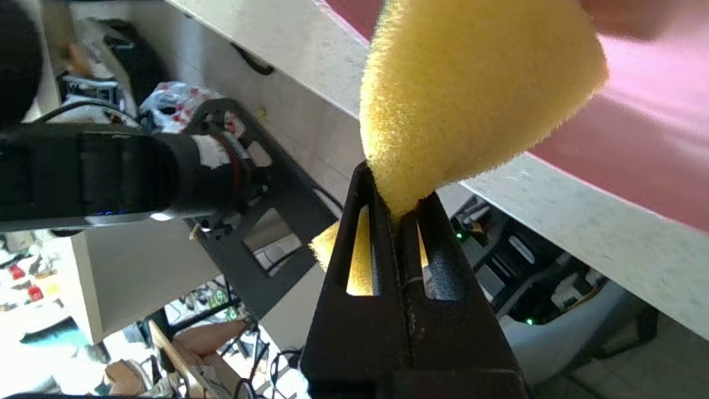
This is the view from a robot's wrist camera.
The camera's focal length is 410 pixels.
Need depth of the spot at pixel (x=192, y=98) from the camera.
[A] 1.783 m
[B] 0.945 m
A
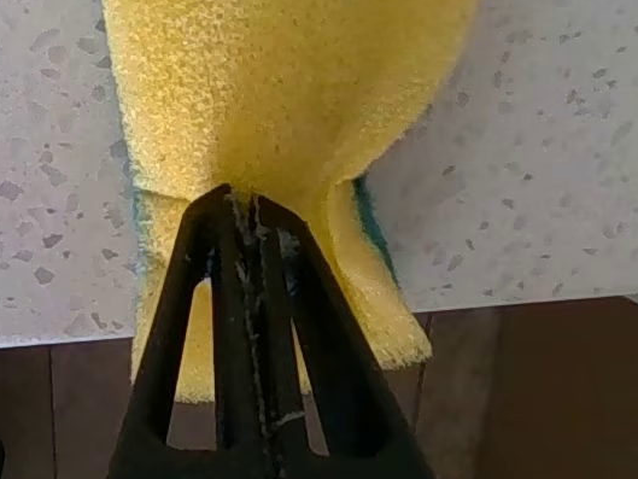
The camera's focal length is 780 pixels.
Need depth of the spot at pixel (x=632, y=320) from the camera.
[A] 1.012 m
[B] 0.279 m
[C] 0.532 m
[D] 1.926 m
A
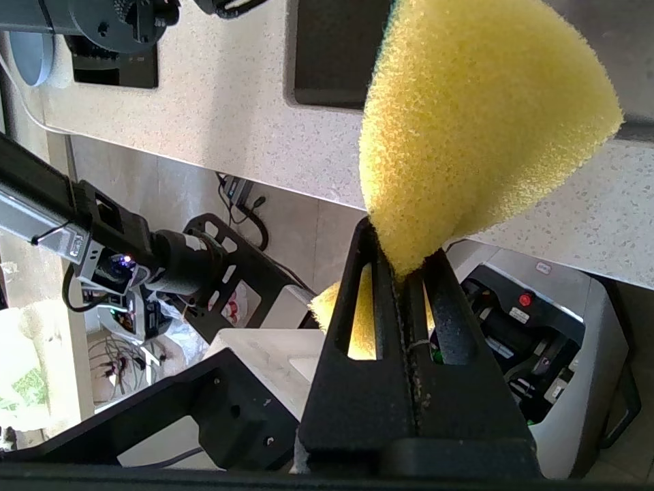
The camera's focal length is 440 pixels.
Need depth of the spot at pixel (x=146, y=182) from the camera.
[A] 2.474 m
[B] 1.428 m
A
